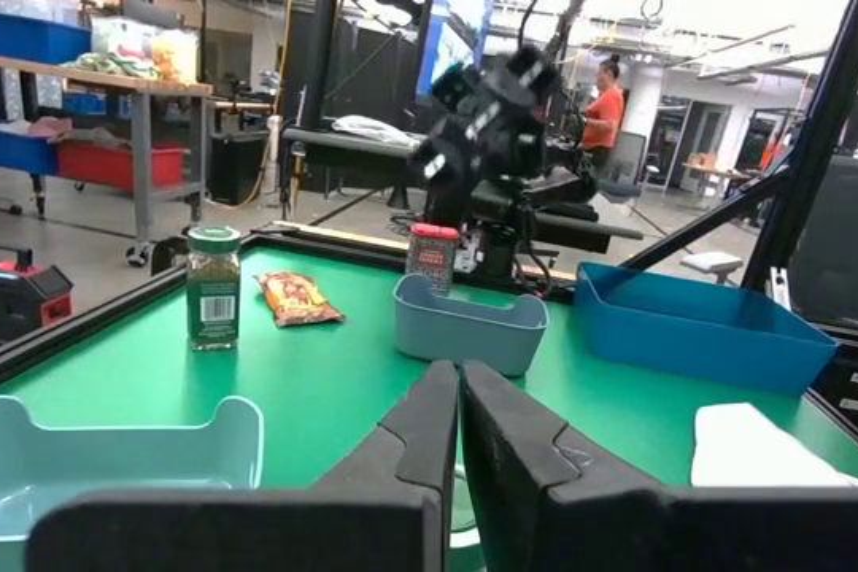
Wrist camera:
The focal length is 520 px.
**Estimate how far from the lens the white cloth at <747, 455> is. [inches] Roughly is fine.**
16 inches

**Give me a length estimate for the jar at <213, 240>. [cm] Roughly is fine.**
11 centimeters

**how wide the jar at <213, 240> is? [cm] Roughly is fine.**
4 centimeters

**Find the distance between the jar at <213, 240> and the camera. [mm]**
447 millimeters

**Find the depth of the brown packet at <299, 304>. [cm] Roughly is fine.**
58 centimeters

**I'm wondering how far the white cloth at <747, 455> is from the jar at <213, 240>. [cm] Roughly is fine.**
47 centimeters

